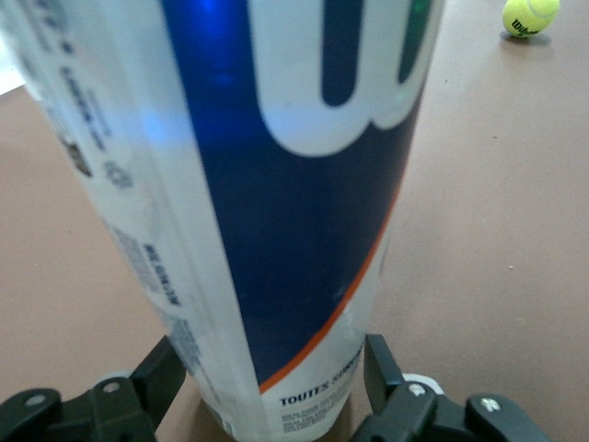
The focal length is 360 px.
**Can you tell how far the can is from the camera? (in centimetres)**
6.0 cm

**Given the wrist camera frame, should the end effector be moved up or down to point directly at the can?**
Up

